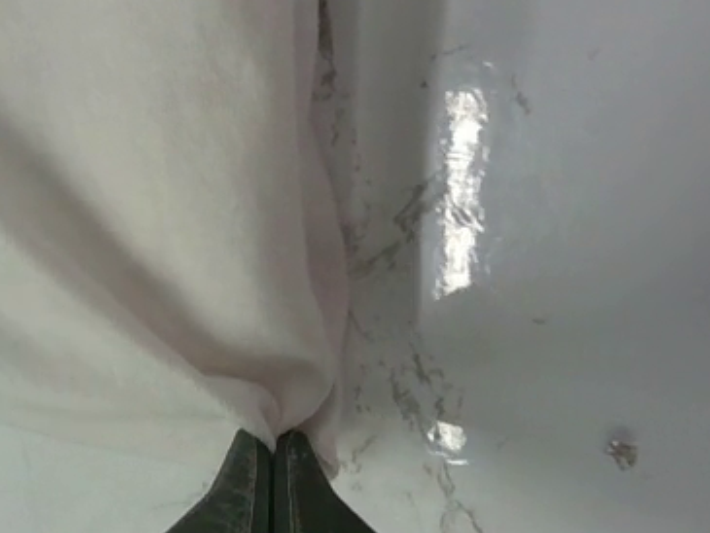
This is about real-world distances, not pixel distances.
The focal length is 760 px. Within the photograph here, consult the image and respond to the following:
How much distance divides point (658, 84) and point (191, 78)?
78 mm

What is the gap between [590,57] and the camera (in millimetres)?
121

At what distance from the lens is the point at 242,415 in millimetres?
143

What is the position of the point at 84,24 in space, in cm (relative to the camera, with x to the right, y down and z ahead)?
(-5.4, -4.8, 15.2)

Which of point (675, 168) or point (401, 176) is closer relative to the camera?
point (675, 168)

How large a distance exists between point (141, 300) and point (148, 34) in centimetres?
5.4

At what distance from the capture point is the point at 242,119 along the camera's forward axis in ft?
0.454

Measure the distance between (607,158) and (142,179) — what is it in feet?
0.289

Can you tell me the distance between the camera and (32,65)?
0.167m

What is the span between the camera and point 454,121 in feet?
0.439

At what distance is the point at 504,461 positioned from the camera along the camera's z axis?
0.480 ft

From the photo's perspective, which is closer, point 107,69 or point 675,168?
point 675,168

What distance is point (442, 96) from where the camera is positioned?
0.438ft

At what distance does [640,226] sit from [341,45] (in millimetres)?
60

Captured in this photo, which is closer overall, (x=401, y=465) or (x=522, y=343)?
(x=522, y=343)

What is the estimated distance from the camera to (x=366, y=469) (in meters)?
0.163

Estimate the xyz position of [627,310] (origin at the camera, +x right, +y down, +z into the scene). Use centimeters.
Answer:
(4.4, 0.7, 12.8)

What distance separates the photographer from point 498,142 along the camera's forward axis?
131mm

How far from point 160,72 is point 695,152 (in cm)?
9.2

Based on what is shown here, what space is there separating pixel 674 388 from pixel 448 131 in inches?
2.23

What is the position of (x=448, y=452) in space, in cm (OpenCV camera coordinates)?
(1.9, 3.7, 15.2)
